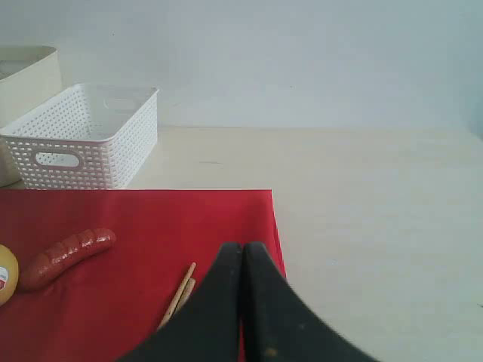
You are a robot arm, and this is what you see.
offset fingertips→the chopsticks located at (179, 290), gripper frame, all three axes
5.6 cm to the left, 15.8 cm down, 18.7 cm forward
